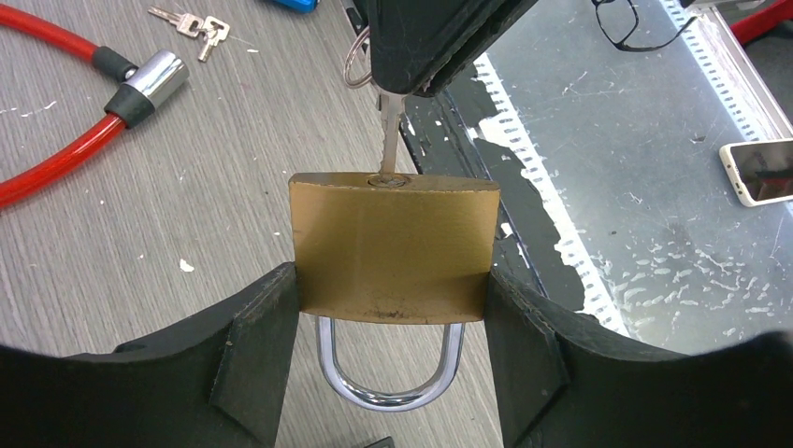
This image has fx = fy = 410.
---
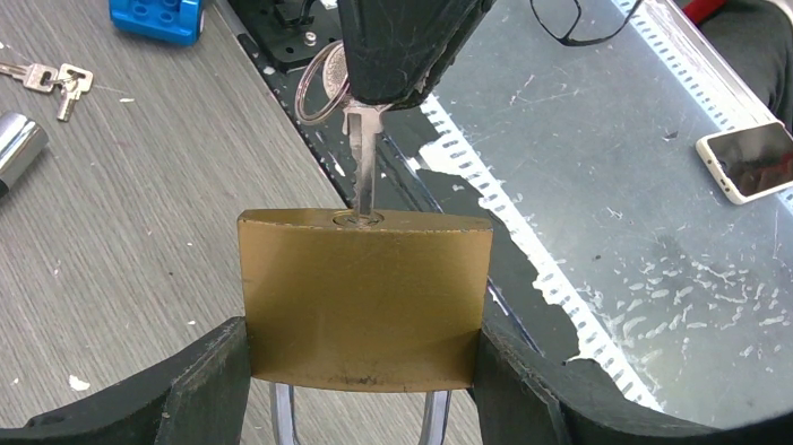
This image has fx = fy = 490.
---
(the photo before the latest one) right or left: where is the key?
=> left
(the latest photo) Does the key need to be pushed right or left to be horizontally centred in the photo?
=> right
